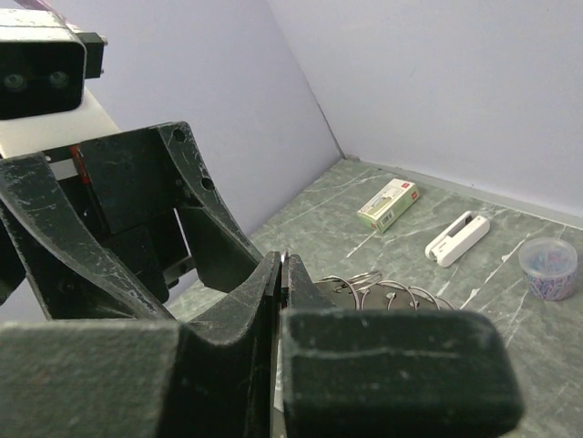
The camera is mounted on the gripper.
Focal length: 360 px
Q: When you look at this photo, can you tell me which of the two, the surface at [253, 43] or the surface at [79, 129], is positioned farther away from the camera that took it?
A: surface at [253, 43]
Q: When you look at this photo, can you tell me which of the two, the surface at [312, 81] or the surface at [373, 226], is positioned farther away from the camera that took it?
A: surface at [312, 81]
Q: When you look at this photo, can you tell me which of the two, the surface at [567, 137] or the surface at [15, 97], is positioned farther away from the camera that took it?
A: surface at [567, 137]
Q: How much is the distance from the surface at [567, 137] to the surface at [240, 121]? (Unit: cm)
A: 60.0
